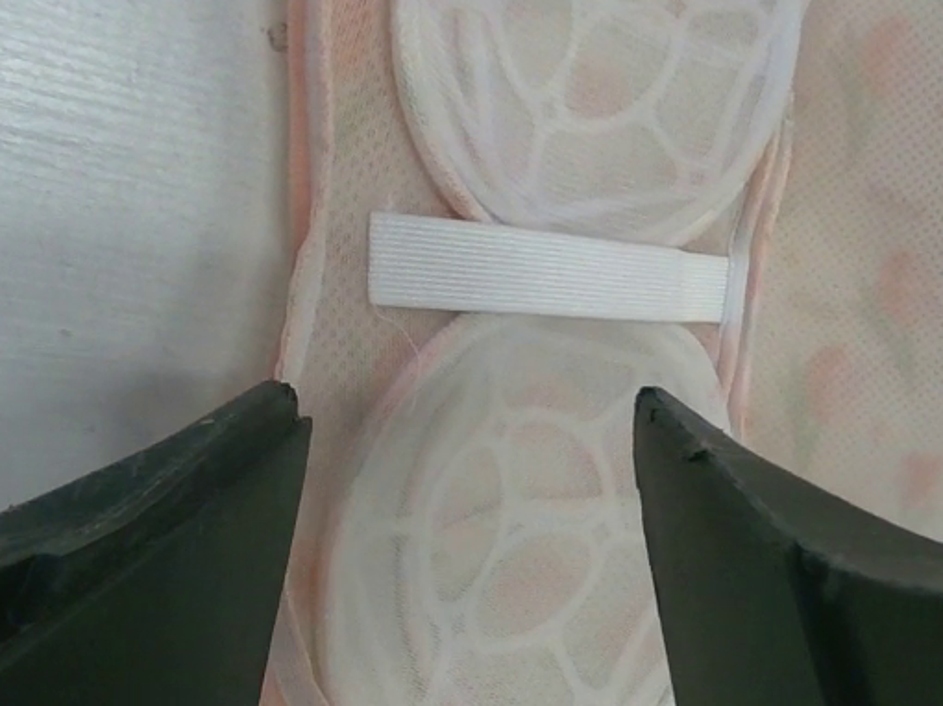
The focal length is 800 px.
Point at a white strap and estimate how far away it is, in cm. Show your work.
Pixel: (448, 263)
Opposite edges: (543, 314), (550, 233)
Span in the image = √((550 - 543)² + (314 - 233)²) = 81 px
True span ≈ 2.2 cm
Depth = focal length × true span / span in the image = 800 × 2.2 / 81 = 21.7 cm
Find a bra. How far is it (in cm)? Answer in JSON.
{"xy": [840, 187], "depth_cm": 28.9}
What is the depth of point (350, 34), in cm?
18.1
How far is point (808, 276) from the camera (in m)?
0.296
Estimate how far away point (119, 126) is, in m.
0.169
